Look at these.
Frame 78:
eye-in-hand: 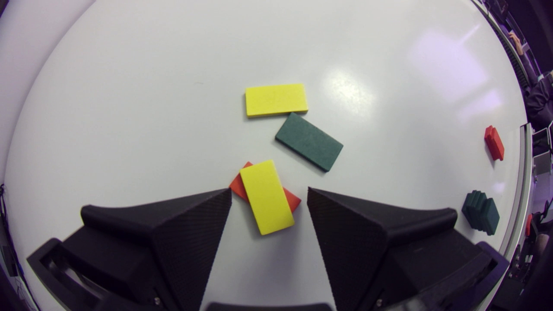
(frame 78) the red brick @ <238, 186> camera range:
11.9 cm
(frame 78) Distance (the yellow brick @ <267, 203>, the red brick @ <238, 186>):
2.1 cm
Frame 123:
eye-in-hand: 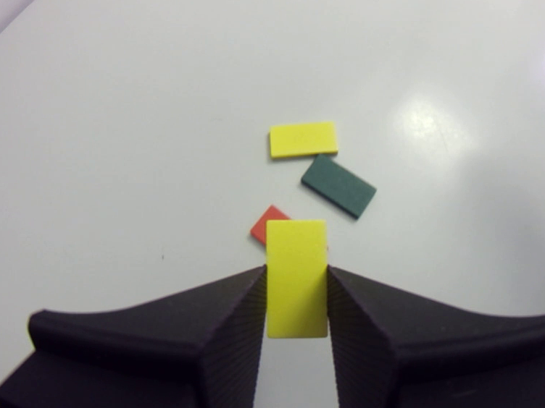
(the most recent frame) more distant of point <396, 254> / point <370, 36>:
point <370, 36>
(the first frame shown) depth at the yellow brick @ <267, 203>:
11.1 cm
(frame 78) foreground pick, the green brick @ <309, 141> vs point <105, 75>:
the green brick @ <309, 141>
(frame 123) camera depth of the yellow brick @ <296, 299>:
13.1 cm
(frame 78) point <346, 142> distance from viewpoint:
13.0 cm
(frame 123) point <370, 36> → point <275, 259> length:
19.5 cm
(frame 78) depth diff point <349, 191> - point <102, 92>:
-2.3 cm
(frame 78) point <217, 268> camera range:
11.0 cm
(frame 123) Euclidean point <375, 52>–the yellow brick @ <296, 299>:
19.2 cm
